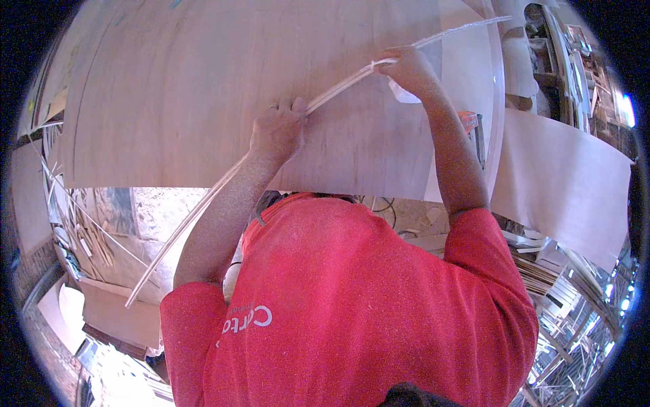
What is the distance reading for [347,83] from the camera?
1.148ft

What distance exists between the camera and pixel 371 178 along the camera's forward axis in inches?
18.82

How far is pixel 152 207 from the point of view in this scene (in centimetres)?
116.2

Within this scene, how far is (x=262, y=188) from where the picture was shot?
0.320 meters

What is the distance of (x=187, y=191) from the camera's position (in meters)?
1.189

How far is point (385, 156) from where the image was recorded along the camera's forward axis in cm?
46.6

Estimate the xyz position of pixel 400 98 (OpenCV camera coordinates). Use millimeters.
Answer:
(145, -220, 345)

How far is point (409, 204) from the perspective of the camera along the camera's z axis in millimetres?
1615

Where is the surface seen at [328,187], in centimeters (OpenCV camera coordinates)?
(0.6, -5.3, 46.3)

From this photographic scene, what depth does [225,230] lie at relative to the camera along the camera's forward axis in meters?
0.282

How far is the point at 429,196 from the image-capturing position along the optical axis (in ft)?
1.759
